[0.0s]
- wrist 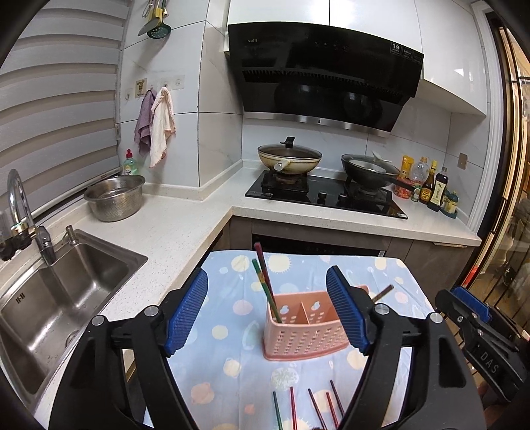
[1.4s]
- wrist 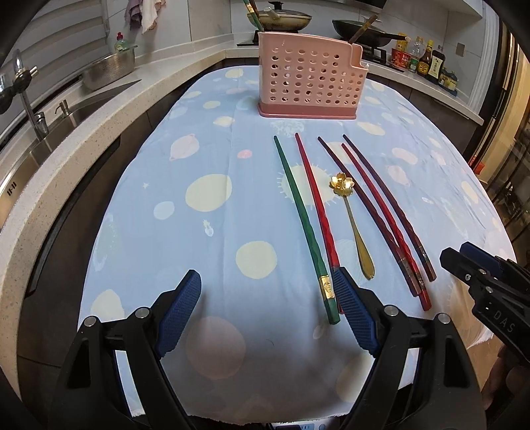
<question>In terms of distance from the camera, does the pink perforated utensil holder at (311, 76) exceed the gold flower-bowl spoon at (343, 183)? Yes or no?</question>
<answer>Yes</answer>
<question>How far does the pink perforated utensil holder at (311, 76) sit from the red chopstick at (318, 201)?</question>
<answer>Approximately 21.3 centimetres</answer>
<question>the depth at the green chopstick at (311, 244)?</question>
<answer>Approximately 17.3 centimetres</answer>
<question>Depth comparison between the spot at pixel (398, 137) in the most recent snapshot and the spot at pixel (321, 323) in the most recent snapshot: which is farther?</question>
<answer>The spot at pixel (398, 137) in the most recent snapshot</answer>
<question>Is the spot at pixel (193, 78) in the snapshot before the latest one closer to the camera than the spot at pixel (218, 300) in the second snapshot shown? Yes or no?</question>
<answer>No</answer>
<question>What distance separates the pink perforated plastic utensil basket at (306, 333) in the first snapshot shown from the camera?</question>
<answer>Approximately 27.4 centimetres</answer>
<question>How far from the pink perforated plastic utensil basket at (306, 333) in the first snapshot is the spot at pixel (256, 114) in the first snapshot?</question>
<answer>Approximately 115.7 centimetres</answer>
